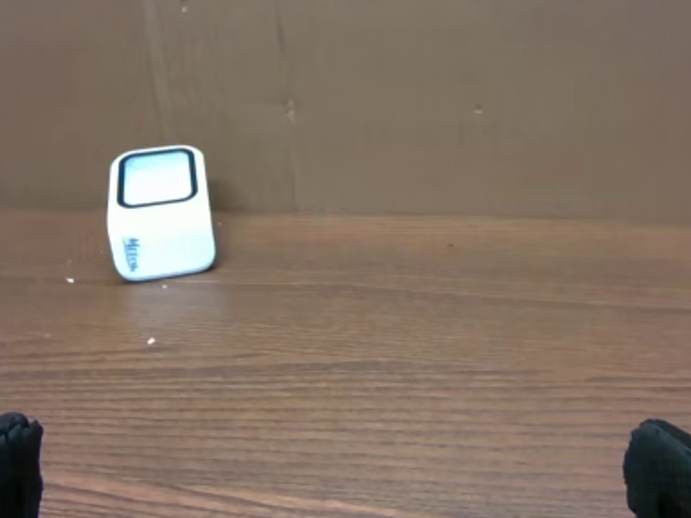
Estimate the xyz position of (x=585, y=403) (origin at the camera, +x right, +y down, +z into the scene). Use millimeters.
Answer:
(149, 89, 364)

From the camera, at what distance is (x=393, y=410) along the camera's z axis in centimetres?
36.8

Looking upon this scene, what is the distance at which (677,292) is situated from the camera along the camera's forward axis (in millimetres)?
470

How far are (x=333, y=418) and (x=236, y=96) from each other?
378mm

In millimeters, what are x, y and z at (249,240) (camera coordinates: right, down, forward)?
(-98, -20, 595)

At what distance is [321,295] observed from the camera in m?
0.495

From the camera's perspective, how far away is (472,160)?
59.5 centimetres

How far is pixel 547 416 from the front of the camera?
35.6 cm

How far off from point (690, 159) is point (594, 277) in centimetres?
17.5

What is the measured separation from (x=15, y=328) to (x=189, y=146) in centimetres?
23.3

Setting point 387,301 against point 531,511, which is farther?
point 387,301

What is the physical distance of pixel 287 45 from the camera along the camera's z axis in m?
0.573

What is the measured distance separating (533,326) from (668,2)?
314 millimetres

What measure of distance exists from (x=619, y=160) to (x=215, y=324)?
415 mm

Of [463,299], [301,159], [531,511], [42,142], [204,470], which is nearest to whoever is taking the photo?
[531,511]

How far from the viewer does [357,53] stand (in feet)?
1.852

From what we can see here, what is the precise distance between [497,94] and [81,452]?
46.0 cm

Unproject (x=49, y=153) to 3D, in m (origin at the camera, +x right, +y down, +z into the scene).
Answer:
(-0.349, -0.124, 0.681)

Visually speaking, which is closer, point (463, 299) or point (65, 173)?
point (463, 299)

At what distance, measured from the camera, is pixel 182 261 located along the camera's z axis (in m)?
0.525

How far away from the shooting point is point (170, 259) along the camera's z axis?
1.711ft

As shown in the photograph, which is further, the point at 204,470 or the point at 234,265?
the point at 234,265

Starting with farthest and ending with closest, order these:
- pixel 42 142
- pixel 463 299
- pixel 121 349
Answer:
pixel 42 142 → pixel 463 299 → pixel 121 349
